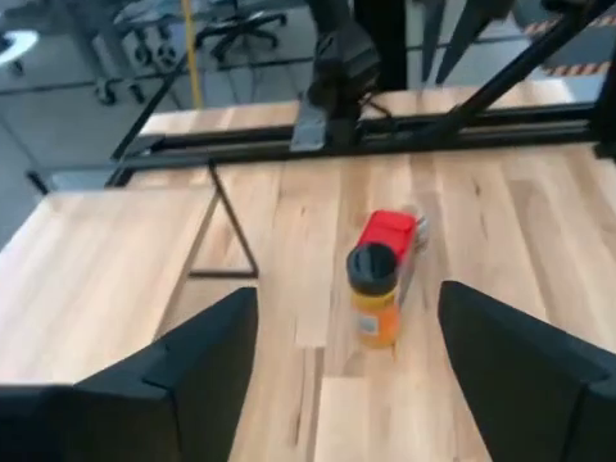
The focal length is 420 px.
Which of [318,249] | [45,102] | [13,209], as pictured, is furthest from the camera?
[45,102]

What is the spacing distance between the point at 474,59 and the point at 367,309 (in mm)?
2322

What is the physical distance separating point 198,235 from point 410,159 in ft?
1.212

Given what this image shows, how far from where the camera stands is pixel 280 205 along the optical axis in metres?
0.591

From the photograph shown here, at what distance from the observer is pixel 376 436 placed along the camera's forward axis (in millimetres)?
361

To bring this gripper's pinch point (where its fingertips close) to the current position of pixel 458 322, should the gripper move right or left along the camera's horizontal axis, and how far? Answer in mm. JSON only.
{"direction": "right", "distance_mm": 22}

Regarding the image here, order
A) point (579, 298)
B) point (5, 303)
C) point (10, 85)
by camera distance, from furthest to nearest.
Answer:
1. point (10, 85)
2. point (579, 298)
3. point (5, 303)

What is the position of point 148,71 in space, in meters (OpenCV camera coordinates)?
(-1.040, -1.041, 2.717)

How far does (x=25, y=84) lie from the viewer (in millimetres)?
2949

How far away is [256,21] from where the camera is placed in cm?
283.4

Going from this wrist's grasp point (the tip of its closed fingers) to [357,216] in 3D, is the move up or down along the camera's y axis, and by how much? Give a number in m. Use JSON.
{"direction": "up", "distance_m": 0.040}

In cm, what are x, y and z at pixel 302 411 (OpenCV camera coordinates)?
(-0.5, 16.9, 38.6)

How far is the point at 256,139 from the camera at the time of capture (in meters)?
0.697

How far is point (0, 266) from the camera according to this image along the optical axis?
373 mm

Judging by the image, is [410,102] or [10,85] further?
[10,85]

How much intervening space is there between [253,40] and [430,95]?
2502mm

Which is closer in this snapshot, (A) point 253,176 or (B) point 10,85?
(A) point 253,176

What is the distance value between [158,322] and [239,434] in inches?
5.93

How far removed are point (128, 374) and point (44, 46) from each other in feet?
14.034

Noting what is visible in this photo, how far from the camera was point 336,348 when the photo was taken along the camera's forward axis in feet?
1.396

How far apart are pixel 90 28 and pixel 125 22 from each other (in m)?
0.256

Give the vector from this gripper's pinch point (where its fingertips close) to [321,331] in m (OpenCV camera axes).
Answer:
(0.003, 0.087, 0.333)

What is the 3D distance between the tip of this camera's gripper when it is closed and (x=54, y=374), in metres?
0.268

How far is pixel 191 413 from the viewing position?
6.6 centimetres

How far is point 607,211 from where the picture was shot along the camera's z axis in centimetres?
49.1

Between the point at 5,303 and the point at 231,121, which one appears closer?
the point at 5,303

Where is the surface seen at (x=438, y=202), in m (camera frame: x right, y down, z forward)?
(0.172, -0.038, 0.547)
